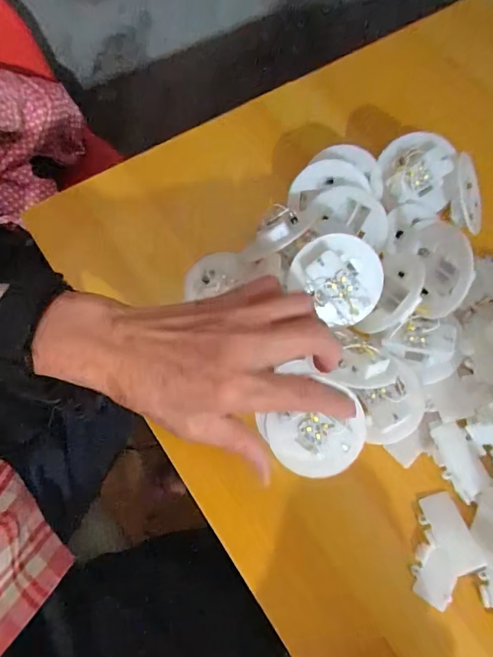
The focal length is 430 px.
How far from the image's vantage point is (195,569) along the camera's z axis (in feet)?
1.111

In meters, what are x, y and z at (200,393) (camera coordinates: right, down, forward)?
(-0.024, 0.034, 0.224)

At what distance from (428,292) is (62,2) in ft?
2.306

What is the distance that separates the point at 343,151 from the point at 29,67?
17.63 inches

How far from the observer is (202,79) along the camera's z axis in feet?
2.764

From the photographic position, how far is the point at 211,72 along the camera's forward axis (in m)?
0.835

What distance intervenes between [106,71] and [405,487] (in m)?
0.824

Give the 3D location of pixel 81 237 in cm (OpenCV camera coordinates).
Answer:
(-16.4, -9.0, 42.9)

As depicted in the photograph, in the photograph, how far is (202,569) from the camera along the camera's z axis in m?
0.338

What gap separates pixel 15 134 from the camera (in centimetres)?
50.5

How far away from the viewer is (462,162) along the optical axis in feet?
1.175

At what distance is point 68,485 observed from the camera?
1.197 ft

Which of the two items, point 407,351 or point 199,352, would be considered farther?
point 407,351

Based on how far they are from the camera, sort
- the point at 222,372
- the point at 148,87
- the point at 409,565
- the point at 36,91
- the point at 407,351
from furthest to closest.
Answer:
the point at 148,87 > the point at 36,91 > the point at 407,351 > the point at 409,565 > the point at 222,372

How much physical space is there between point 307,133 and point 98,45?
0.526m

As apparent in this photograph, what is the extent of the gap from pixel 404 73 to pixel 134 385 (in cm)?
51.2

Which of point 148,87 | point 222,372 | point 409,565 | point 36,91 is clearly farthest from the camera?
point 148,87

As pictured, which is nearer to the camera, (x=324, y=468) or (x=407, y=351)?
(x=324, y=468)

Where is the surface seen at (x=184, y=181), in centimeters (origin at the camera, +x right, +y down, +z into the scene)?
(-5.9, -14.0, 40.8)

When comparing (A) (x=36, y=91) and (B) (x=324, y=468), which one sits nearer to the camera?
(B) (x=324, y=468)

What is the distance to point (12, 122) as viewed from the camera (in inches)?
19.05

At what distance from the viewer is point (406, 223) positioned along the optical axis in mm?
353

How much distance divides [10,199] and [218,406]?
1.471 ft
